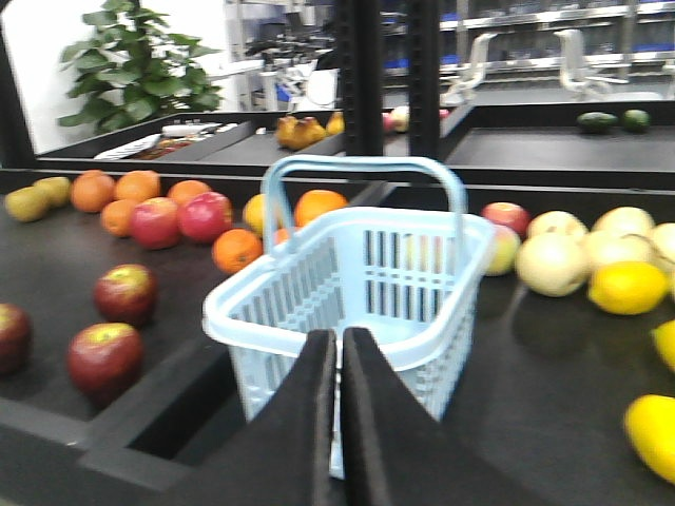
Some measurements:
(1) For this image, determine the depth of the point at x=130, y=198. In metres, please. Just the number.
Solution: 1.153
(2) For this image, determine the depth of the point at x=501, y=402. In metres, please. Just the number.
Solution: 0.516
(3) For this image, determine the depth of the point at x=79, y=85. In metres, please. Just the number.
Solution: 2.959
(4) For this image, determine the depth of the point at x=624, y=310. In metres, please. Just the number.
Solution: 0.623
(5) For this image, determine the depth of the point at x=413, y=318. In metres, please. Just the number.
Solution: 0.622
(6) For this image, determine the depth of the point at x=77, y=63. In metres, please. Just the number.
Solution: 2.881
